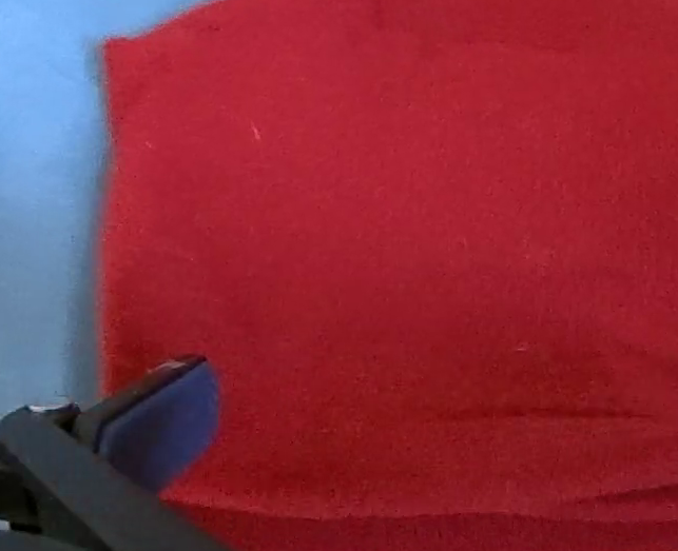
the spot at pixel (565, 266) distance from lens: 178 mm.
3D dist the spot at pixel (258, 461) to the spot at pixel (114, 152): 100 mm.
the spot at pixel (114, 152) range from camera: 216 mm.
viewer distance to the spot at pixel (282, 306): 183 mm.
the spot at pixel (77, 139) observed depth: 224 mm.
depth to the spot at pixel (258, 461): 168 mm.
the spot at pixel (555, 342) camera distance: 169 mm.
